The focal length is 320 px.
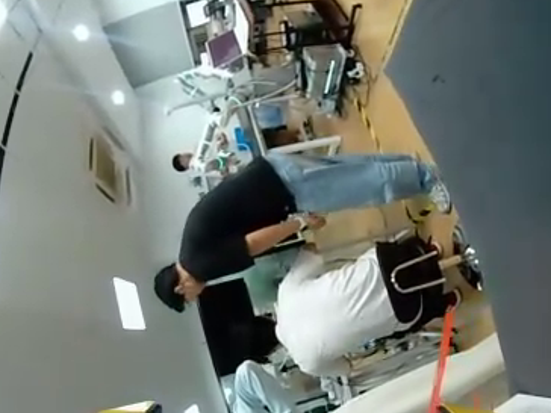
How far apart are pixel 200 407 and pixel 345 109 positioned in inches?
181.40

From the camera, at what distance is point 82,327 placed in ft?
7.245

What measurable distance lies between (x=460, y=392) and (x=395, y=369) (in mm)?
1037

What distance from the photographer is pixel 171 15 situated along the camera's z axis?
13.751 ft

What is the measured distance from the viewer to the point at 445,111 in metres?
0.326

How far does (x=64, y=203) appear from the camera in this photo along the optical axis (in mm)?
2495

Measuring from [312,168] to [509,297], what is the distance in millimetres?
1090

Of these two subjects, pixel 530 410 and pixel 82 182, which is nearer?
pixel 530 410

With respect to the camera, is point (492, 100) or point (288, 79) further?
point (288, 79)

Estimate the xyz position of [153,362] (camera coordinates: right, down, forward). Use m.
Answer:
(-1.524, 1.805, 3.330)

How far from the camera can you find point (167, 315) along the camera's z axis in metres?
4.416

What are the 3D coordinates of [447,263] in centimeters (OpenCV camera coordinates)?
(78.5, 23.7, 129.4)

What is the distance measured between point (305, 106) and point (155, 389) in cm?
374.9

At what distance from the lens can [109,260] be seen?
314.4 centimetres

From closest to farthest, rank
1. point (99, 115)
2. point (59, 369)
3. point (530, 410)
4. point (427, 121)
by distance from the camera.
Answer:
point (530, 410) < point (427, 121) < point (59, 369) < point (99, 115)

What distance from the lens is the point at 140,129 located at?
5.019m

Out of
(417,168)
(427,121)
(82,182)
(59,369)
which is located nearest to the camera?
(427,121)

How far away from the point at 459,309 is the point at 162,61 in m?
5.683

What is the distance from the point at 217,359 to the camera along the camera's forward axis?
1.891 metres

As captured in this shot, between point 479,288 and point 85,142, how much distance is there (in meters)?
3.861

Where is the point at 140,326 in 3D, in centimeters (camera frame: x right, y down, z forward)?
(-164.7, 134.5, 337.1)

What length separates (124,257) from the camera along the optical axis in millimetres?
3568
